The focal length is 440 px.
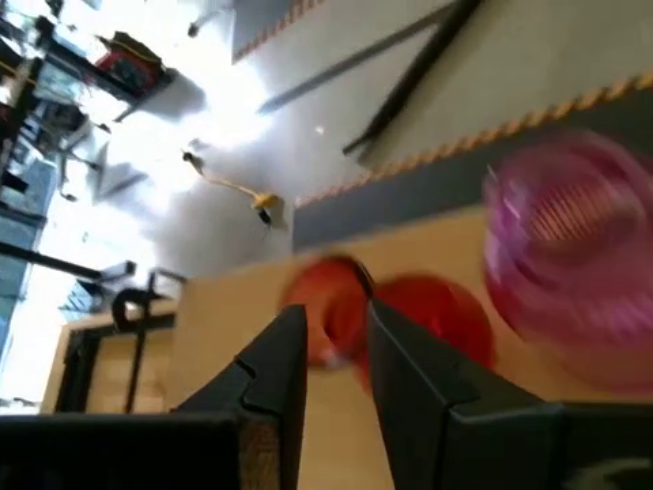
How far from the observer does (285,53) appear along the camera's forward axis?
2.283 metres

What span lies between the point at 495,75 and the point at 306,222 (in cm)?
82.0

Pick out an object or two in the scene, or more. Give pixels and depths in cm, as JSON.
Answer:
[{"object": "pink vase", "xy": [592, 259], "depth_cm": 11.6}]

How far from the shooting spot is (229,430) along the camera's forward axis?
34 millimetres

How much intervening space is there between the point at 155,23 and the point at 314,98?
7.622ft

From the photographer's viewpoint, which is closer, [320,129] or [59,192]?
[320,129]

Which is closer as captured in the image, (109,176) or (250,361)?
(250,361)

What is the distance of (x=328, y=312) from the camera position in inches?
6.45

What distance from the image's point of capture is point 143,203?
9.004 ft

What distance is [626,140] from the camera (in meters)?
1.133

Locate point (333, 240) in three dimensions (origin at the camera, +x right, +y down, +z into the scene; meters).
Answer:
(0.025, -0.017, 1.614)

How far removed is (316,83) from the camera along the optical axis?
2.035 m

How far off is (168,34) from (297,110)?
197.6 cm

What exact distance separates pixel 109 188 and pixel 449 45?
8.475 ft

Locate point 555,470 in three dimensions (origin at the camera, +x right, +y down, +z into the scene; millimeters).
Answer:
(21, 21, 42)

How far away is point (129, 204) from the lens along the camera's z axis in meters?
2.849

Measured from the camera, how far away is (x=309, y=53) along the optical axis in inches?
84.38

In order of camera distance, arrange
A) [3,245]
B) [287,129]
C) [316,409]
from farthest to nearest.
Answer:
[3,245], [287,129], [316,409]
